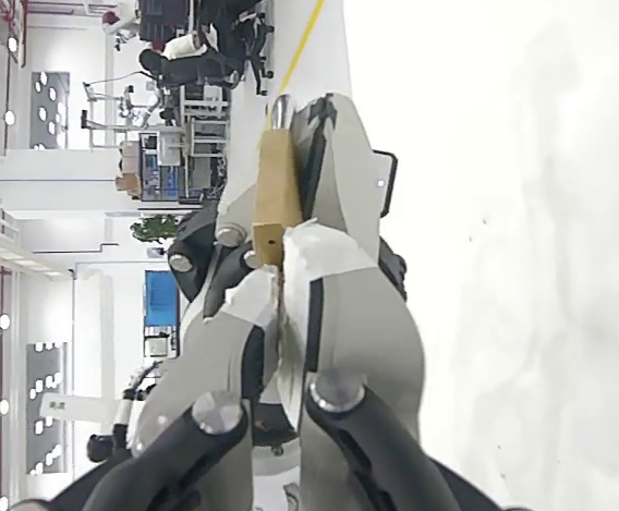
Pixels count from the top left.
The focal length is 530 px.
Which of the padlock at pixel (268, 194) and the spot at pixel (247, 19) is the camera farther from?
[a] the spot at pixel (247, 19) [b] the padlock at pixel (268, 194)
a

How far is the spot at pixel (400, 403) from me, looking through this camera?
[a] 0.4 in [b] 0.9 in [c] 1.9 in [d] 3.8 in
d

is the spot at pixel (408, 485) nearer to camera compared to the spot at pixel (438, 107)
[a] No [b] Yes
b

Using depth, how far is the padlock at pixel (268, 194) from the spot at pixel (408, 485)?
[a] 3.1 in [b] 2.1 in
a

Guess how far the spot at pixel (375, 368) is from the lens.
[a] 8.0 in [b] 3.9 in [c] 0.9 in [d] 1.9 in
b

